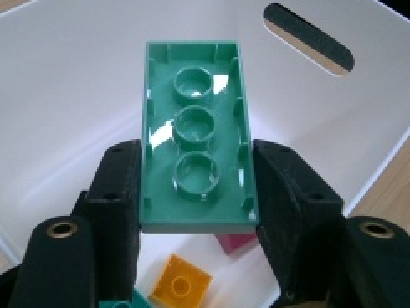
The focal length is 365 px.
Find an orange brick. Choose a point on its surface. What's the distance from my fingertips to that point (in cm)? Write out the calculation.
Where the fingertips would meet: pixel (191, 175), depth ~ 11.4 cm
Orange brick: pixel (181, 285), depth ~ 24.5 cm
Ahead = object depth - fingertip depth = 24.5 - 11.4 = 13.1 cm
Right of the fingertips ~ 0.4 cm
Down from the fingertips ~ 8.3 cm
Total distance = sqrt(ahead**2 + right**2 + down**2) = sqrt(13.1**2 + 0.4**2 + 8.3**2) = 15.5 cm
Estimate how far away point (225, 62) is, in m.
0.147
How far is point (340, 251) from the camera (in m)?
0.071
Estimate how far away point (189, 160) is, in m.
0.105
